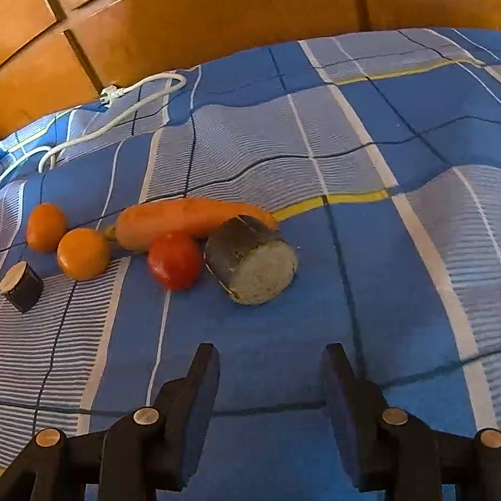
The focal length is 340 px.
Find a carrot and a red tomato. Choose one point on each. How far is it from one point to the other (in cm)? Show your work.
Carrot: at (196, 218), depth: about 17.5 cm
Red tomato: at (174, 259), depth: about 16.4 cm
Gap in the image plane: about 2.4 cm
Depth gap = 17.5 - 16.4 = 1.1 cm
Straight-line distance = sqrt(gap in the image plane^2 + depth gap^2) = sqrt(2.4^2 + 1.1^2) = 2.6 cm
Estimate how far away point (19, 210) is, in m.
0.285
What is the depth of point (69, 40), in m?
0.334
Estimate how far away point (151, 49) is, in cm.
37.2
